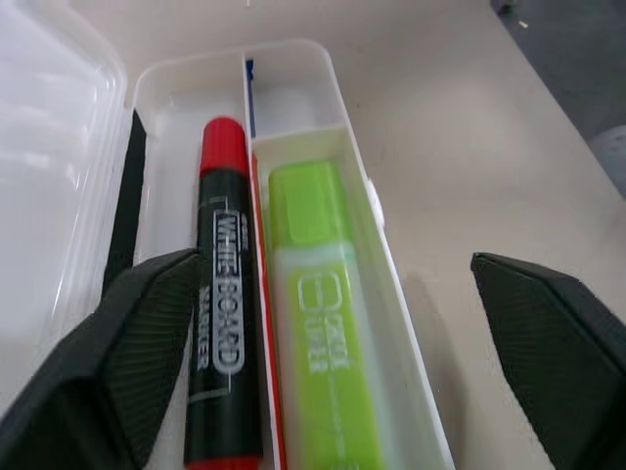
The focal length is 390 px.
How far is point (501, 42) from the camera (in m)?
0.189
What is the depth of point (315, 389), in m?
0.096
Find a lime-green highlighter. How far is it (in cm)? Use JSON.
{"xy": [331, 430], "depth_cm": 9.1}
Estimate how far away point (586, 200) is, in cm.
13.6
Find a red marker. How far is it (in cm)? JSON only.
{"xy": [222, 438], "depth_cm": 9.1}
